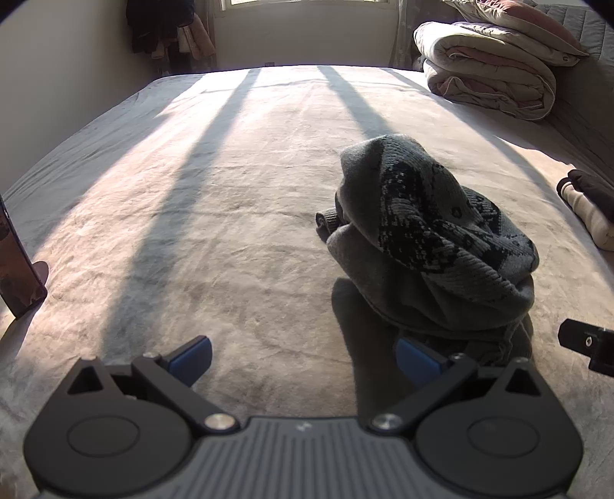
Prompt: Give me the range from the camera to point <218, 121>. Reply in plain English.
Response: Measured from the camera, point <218, 121> is 23.6 inches away.

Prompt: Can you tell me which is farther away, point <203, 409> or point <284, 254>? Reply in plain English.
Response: Ranking point <203, 409> and point <284, 254> by depth, the farther comes out as point <284, 254>.

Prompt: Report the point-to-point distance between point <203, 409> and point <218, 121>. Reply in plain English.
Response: Taking depth into account, point <203, 409> and point <218, 121> are 27.0 inches apart.

